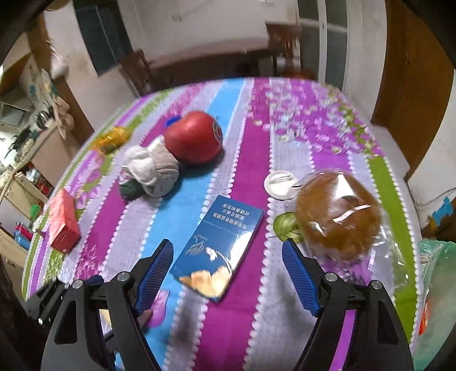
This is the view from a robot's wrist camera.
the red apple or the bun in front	bun
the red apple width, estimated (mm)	77
